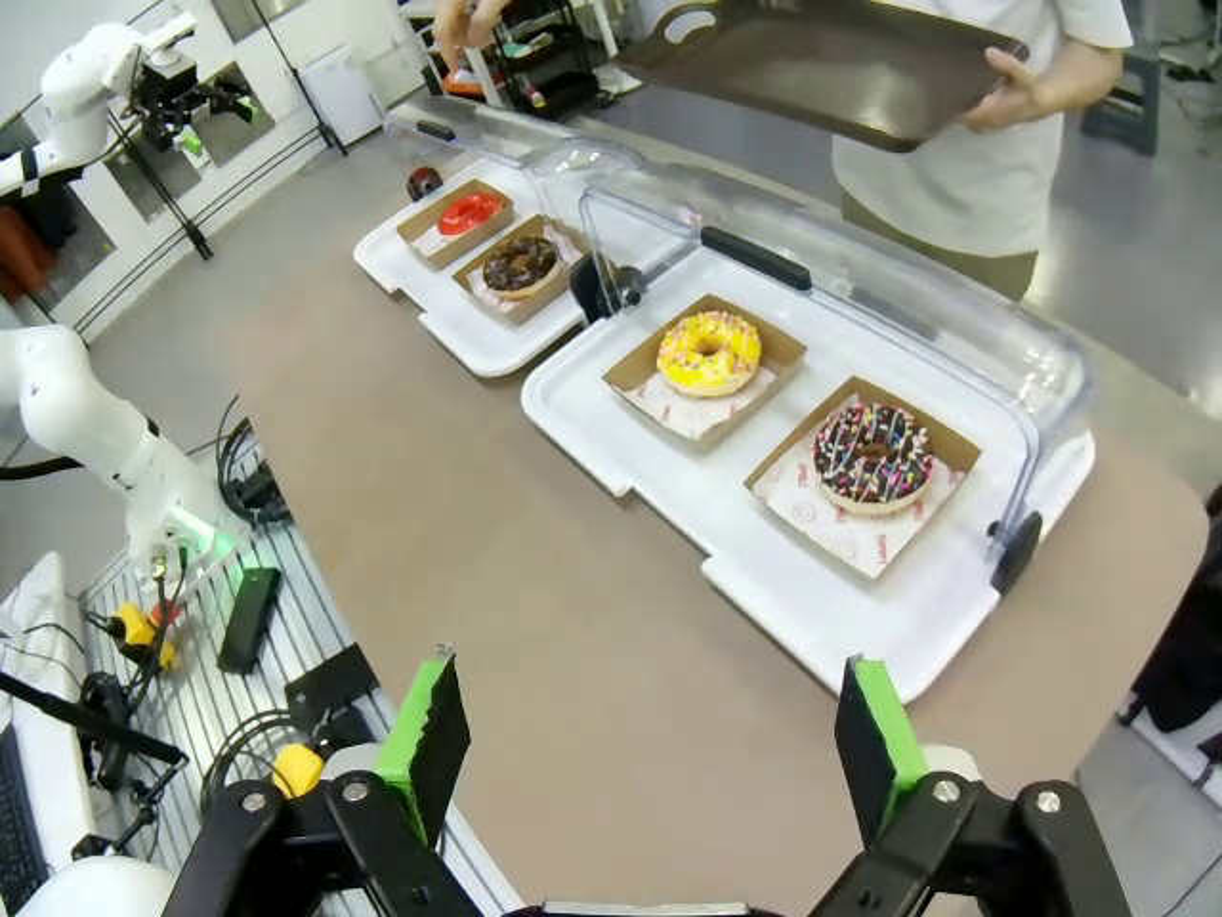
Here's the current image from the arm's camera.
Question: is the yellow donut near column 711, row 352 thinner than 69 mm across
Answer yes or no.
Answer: no

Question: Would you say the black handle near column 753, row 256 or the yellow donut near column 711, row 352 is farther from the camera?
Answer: Of the black handle near column 753, row 256 and the yellow donut near column 711, row 352, the one farther from the camera is the yellow donut.

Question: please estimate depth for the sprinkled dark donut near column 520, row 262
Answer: From where the picture was taken, the sprinkled dark donut near column 520, row 262 is about 30.5 in away.

